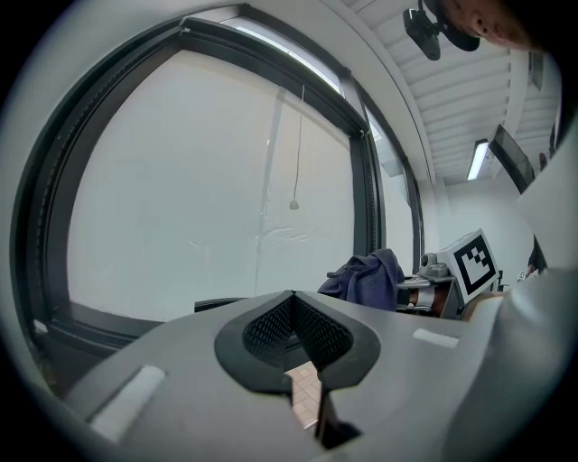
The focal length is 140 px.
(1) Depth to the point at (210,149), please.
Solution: about 236 mm
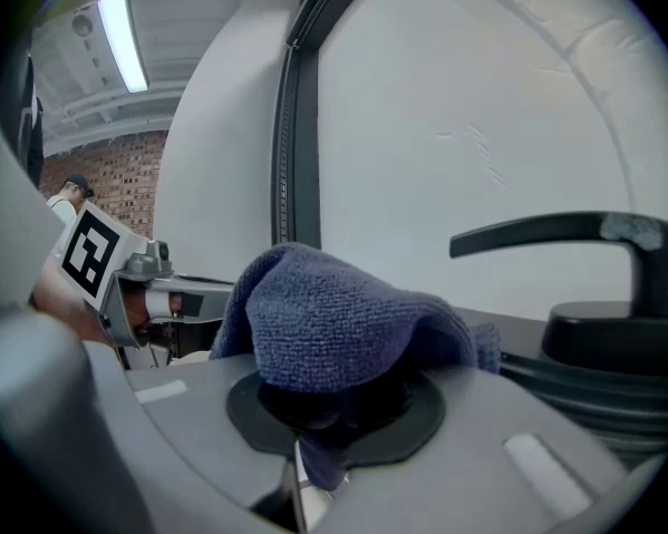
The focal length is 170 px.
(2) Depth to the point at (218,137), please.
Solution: about 295 mm
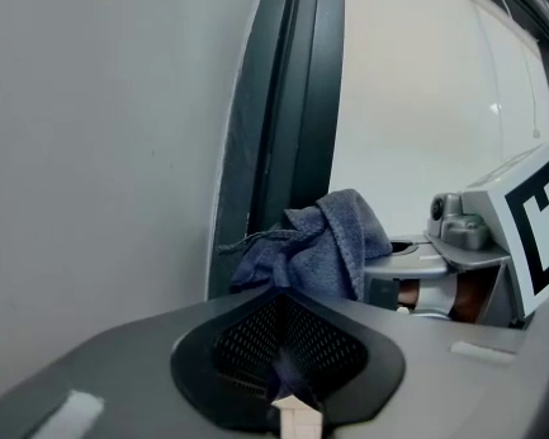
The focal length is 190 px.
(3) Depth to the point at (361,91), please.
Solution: about 241 mm
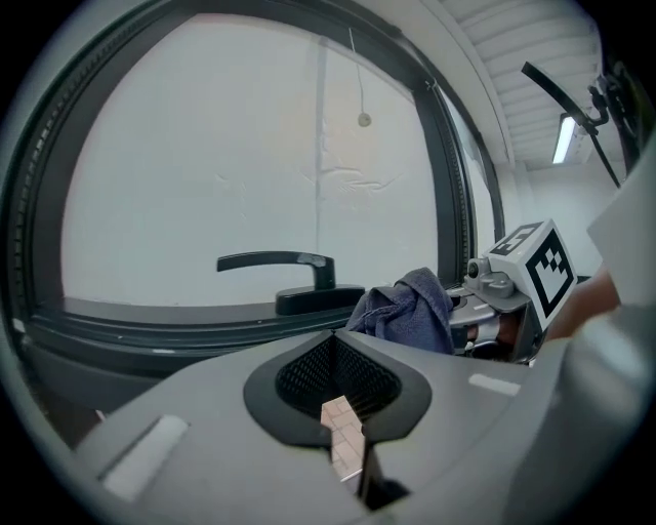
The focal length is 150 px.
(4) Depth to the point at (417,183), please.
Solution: about 350 mm
